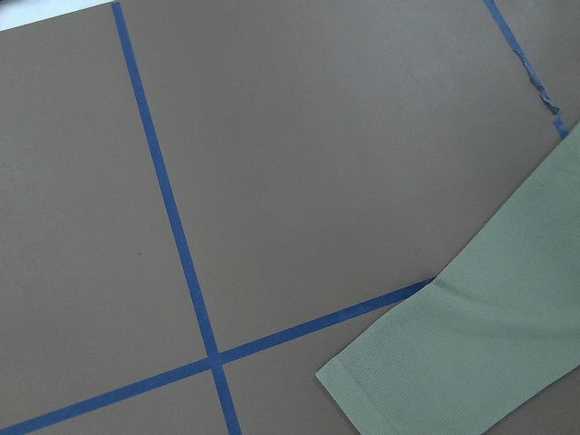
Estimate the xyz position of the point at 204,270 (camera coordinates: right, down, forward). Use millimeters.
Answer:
(-78, 46, 384)

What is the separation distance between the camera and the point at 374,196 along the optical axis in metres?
0.407

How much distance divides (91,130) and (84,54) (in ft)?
0.295

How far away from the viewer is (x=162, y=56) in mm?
443

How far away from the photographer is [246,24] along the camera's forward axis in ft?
1.496

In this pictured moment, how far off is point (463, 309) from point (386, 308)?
0.226 feet

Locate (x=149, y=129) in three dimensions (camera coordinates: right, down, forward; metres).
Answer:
(-0.140, -0.091, 0.420)

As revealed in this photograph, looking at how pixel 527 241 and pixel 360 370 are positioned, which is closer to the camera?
pixel 360 370

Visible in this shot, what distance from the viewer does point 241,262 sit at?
0.387 meters

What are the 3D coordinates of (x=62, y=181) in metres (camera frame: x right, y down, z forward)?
(-0.218, -0.037, 0.403)

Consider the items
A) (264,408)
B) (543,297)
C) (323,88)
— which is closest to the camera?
(264,408)

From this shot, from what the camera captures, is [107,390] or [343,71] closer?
[107,390]

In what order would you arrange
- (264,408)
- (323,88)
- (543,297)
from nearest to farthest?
1. (264,408)
2. (543,297)
3. (323,88)

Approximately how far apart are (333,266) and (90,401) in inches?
9.32

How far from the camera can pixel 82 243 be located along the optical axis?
388 mm

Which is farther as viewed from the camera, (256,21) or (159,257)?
(256,21)

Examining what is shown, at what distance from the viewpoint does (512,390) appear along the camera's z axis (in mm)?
362

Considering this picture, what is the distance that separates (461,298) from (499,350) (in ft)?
0.176

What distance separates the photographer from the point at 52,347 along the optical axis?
0.363 m

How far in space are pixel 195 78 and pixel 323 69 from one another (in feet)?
0.438

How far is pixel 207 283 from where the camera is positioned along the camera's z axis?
0.381m

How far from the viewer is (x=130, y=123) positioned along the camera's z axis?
42.1cm

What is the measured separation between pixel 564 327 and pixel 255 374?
0.279 meters
